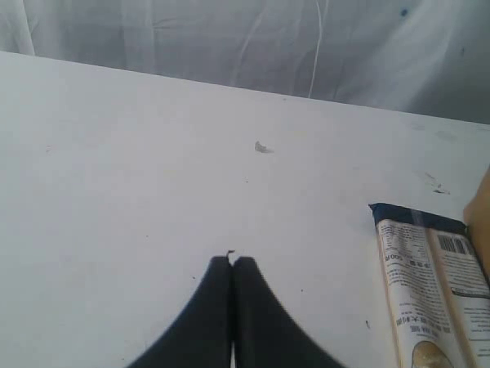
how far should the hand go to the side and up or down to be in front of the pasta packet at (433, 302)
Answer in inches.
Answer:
6 in to the right, 5 in down
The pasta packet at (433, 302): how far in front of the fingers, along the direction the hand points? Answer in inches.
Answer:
6 in
